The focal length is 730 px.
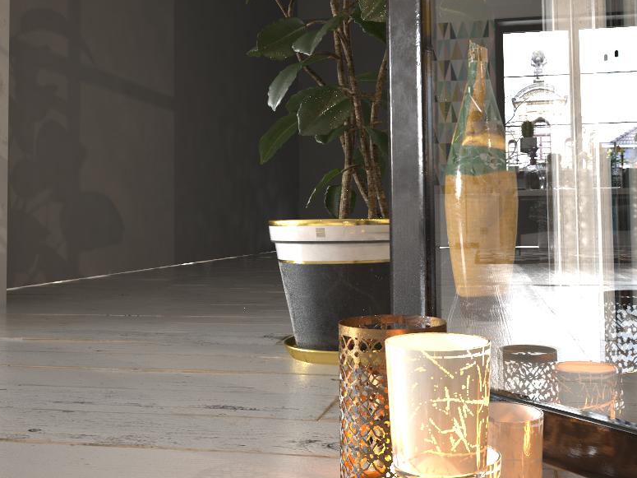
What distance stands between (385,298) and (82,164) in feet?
9.69

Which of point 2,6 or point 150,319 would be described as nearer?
point 150,319

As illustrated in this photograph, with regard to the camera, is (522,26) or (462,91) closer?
(522,26)

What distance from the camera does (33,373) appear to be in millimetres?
1488

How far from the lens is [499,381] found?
905 millimetres

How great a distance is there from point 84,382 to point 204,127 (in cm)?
442

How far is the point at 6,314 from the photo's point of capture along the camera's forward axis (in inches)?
97.4

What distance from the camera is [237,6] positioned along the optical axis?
6339mm

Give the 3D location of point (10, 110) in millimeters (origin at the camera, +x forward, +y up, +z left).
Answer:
(3442, 602, 1439)

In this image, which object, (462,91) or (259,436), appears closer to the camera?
(462,91)

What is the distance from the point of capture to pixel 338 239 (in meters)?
1.45

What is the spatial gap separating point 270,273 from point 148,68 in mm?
1656

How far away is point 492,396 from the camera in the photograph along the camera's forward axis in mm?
902

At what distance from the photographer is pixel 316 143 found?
8.24m

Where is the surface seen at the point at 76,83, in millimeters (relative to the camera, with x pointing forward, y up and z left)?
(3963, 844, 1309)

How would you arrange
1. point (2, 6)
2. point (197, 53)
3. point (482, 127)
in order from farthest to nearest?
point (197, 53) → point (2, 6) → point (482, 127)

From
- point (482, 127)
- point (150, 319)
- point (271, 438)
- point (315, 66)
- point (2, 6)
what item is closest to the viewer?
point (482, 127)

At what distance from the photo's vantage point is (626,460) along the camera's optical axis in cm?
74

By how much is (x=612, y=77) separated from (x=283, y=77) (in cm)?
90

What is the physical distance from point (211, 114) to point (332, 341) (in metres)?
4.53

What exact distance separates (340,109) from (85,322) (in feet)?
3.84

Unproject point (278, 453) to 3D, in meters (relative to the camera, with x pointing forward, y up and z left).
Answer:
(0.94, -0.27, 0.05)

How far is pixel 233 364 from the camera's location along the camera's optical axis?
4.99ft
